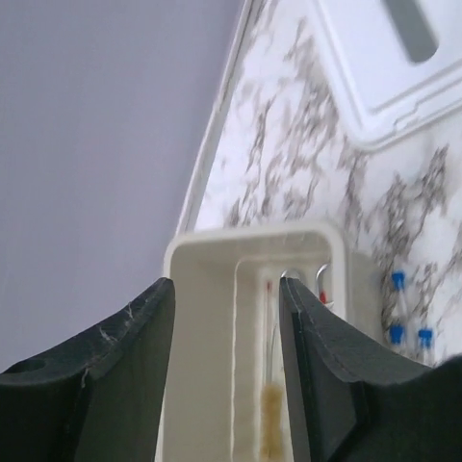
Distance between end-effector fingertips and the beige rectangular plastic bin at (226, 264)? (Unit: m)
0.357 m

